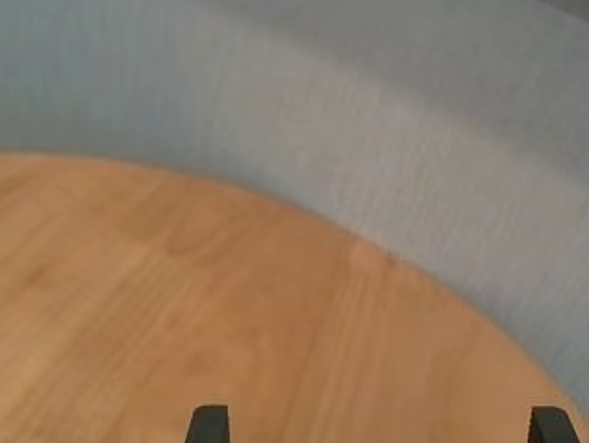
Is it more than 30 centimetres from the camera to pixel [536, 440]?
no

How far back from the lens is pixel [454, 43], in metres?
about 0.473 metres

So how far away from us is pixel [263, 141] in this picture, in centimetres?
about 57.5 centimetres

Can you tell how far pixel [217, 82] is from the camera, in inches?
about 22.7 inches

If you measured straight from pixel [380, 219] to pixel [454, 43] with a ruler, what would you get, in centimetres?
about 14.3 centimetres

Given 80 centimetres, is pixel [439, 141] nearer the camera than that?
yes

